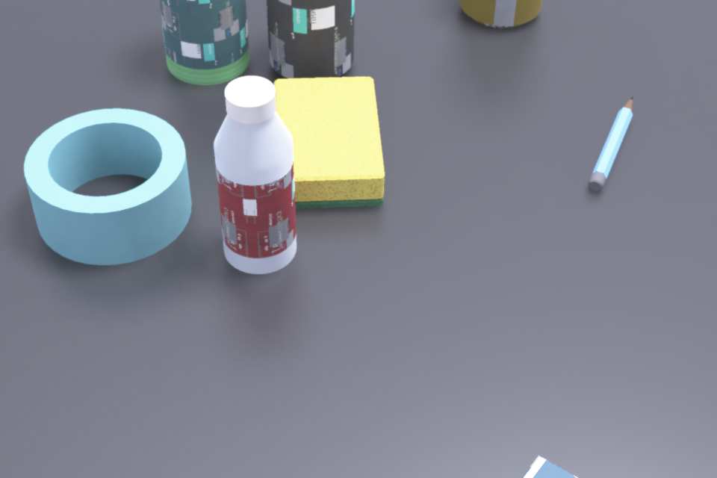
**At what distance from the camera does the pencil at 611,147 appear?**
I'd estimate 86.0 cm.

**At what distance from the camera does the bottle at 255,179 appear?**
I'd estimate 72.0 cm.

**At what distance from the camera does the sponge at 333,140 appear?**
I'd estimate 83.2 cm.

